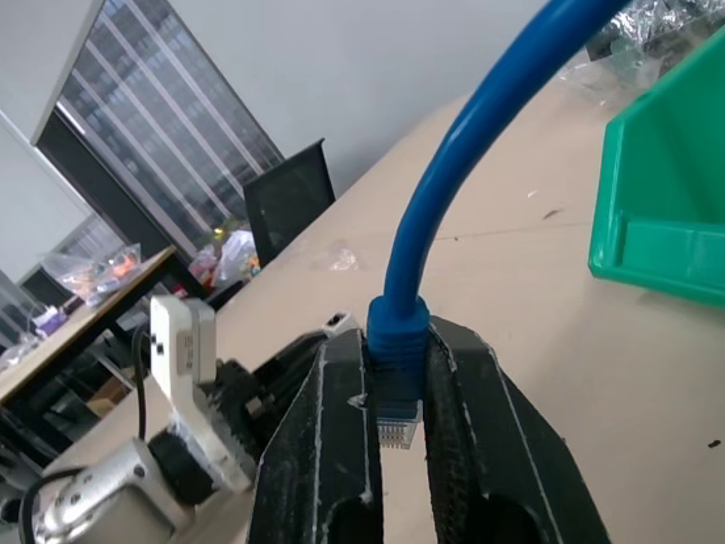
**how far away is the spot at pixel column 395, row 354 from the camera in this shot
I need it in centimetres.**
The camera is 8.6 centimetres from the spot at pixel column 395, row 354.

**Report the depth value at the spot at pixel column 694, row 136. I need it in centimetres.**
It's 21.6 centimetres away.

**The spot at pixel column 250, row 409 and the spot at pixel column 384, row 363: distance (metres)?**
It comes to 0.203 metres.

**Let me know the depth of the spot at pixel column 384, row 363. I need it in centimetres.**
The depth is 8.8 centimetres.

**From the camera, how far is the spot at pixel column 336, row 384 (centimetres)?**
The depth is 7.3 centimetres.

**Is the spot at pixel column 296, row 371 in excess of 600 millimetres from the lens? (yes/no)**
no

